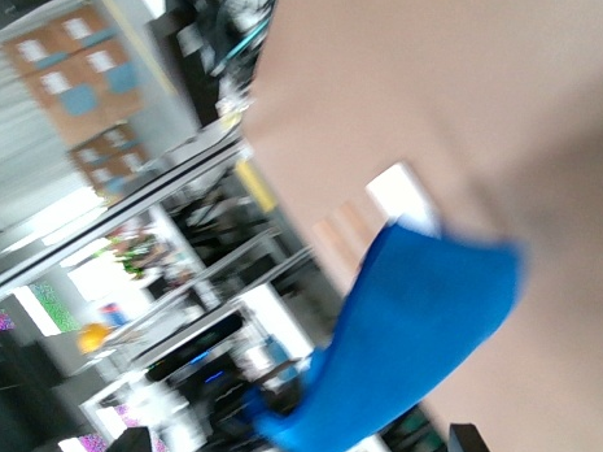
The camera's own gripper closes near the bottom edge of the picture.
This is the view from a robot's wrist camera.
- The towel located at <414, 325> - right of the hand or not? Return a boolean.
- true
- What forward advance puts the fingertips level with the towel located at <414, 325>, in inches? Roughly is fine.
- Looks like 8 in.
